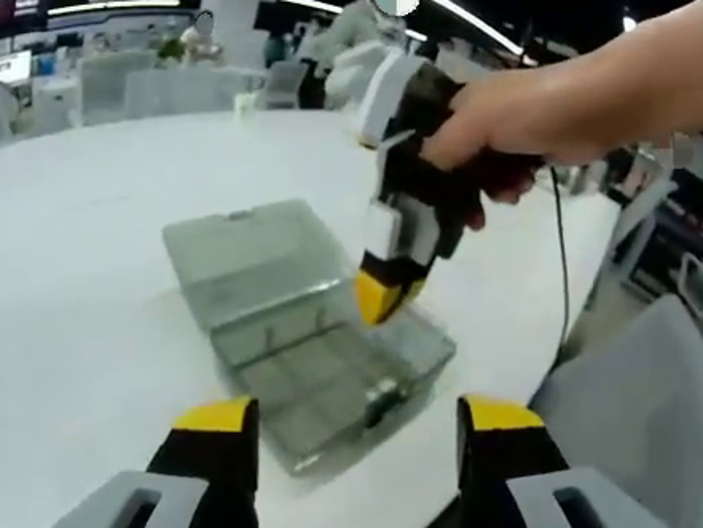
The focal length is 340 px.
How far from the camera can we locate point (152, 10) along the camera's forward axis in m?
3.31

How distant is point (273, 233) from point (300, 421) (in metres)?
0.19

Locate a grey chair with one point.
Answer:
(651, 426)

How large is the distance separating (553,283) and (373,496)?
45.3 cm

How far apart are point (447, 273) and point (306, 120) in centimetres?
90.3

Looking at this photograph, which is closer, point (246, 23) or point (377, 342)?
point (377, 342)

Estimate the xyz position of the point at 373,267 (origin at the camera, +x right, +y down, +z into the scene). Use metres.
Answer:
(0.015, 0.002, 0.221)

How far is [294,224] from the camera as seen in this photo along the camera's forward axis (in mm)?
360

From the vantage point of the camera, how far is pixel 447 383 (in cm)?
29.2

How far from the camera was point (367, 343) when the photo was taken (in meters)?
0.32

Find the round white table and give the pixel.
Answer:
(37, 281)

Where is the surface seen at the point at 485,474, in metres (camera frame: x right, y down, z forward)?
(0.033, 0.052, 0.067)

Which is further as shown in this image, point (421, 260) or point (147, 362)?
point (147, 362)

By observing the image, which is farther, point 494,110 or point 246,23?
point 246,23

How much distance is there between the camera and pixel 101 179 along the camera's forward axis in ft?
1.61

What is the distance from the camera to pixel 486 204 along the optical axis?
0.73 m

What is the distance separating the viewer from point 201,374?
0.818 feet

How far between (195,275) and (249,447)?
22.0 centimetres

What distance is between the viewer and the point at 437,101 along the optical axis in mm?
193
